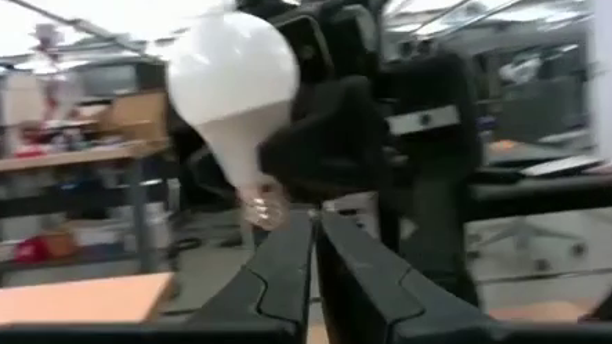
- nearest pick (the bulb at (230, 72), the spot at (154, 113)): The bulb at (230, 72)
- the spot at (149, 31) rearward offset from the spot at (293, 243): 4191 mm
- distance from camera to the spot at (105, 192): 2728 mm
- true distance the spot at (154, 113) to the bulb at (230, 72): 2325 mm
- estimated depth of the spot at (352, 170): 231 mm
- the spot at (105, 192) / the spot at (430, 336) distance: 2967 mm
